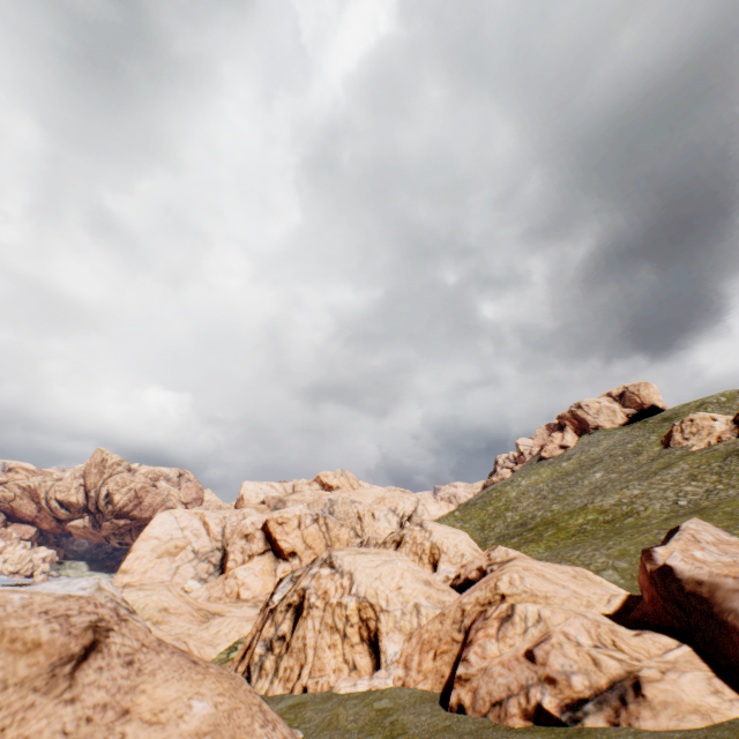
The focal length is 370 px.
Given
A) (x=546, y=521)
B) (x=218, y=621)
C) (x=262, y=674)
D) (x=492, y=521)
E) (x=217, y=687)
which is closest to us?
(x=217, y=687)

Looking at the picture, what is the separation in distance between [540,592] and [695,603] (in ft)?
18.0

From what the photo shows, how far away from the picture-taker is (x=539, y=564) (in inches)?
735

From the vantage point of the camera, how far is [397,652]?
15.3 m

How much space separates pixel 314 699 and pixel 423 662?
4.61 metres

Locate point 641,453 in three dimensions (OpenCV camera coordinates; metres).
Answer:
(54.09, 16.65, 73.50)

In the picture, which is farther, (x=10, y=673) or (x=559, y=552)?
(x=559, y=552)

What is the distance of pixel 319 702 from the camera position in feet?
45.6

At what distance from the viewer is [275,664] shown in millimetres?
18141

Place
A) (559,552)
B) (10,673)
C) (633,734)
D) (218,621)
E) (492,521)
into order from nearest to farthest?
(633,734) < (10,673) < (218,621) < (559,552) < (492,521)

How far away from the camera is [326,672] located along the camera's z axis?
16.1 metres

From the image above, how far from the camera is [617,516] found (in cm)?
4247

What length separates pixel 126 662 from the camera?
8.67 metres

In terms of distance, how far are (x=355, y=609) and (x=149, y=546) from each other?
237ft

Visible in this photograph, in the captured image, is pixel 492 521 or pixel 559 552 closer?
pixel 559 552

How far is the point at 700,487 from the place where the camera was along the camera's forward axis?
1690 inches

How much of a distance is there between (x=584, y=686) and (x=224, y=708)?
835 centimetres

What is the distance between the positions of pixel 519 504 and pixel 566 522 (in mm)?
27865

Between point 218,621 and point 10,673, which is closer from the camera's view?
point 10,673

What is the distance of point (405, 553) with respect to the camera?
32.6m

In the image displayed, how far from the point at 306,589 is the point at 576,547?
23738 millimetres

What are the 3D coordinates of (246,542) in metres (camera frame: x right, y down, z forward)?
(-23.21, 32.59, 69.75)

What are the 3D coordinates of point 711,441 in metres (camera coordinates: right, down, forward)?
(56.61, 11.93, 61.09)
